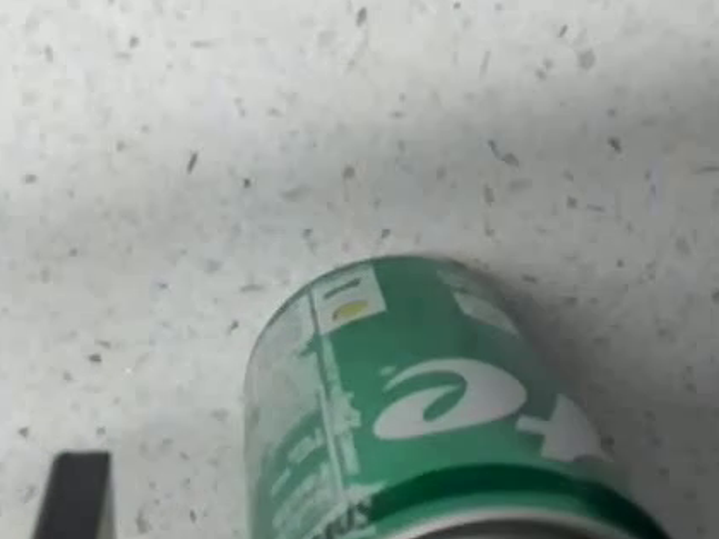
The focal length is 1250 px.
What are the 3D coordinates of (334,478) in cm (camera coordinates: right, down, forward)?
(-0.3, 2.7, 16.1)

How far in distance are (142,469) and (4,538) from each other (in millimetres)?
33

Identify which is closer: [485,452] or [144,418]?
[485,452]

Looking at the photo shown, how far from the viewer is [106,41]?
0.223m

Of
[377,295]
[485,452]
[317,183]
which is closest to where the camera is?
[485,452]

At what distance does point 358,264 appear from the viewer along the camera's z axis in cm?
23.3

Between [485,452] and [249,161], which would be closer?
[485,452]

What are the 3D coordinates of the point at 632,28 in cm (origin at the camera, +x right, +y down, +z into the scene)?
(4.8, -4.3, 23.3)

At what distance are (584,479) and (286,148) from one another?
102 mm

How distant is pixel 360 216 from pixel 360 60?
29 millimetres

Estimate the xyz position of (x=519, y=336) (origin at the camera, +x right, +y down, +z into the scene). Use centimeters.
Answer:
(2.6, 1.1, 20.8)

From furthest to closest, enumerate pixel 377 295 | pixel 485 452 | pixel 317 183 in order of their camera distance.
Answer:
pixel 317 183
pixel 377 295
pixel 485 452

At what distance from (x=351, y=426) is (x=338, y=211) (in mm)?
74

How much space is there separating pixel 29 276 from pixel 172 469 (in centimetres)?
4.9

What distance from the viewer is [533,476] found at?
150 mm

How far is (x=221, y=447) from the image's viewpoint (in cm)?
24.8

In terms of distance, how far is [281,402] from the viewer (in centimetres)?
19.8

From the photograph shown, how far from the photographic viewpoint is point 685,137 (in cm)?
24.0

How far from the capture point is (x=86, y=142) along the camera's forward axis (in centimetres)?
22.8

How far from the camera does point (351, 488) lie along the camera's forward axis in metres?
0.156

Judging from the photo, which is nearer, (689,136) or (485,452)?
(485,452)

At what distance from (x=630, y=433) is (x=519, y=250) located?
45mm

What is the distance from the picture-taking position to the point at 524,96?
234mm
